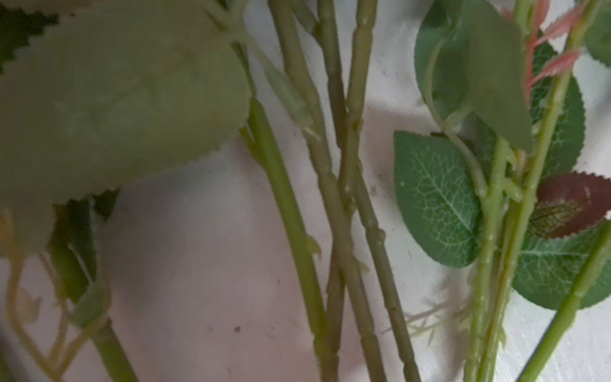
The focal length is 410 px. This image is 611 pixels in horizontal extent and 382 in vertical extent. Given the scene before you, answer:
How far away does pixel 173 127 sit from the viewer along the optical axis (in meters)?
0.092

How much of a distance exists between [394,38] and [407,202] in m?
0.047

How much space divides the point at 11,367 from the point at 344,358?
0.268 feet

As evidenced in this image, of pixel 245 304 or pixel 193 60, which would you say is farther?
pixel 245 304

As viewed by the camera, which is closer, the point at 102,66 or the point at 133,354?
the point at 102,66

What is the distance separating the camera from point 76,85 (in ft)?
0.290

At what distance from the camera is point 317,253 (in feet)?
0.382

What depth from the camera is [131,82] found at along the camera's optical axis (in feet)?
0.290

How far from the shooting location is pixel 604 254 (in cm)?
9.9

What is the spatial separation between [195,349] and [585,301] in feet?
0.371

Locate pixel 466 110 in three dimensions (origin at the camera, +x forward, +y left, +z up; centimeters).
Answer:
(10.6, -4.4, 2.1)

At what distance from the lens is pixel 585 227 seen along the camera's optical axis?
9.9 cm

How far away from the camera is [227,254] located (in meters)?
0.120

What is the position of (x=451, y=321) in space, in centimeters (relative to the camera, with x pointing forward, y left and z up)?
(11.6, -4.5, -3.7)

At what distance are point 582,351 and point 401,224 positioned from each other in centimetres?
7.9

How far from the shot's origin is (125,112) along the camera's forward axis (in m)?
0.090

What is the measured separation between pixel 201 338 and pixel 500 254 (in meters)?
0.088

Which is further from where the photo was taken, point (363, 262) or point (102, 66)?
point (363, 262)

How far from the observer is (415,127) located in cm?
12.2

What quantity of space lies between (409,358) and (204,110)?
0.255 ft

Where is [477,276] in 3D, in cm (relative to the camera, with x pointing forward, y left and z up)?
(11.0, -5.0, -2.3)
